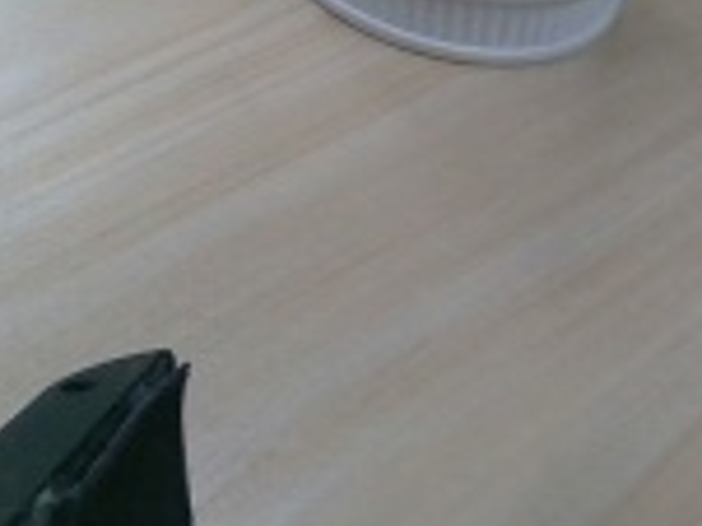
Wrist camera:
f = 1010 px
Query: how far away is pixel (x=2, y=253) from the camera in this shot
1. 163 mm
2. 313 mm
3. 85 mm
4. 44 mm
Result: 1
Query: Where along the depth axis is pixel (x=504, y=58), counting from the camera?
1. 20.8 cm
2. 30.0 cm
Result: 1
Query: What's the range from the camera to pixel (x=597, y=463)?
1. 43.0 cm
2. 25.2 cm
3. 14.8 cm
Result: 3
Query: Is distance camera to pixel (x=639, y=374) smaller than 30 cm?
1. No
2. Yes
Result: 2
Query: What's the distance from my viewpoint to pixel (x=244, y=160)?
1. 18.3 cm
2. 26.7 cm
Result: 1
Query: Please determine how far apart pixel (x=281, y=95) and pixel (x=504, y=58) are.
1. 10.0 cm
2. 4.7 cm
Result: 2
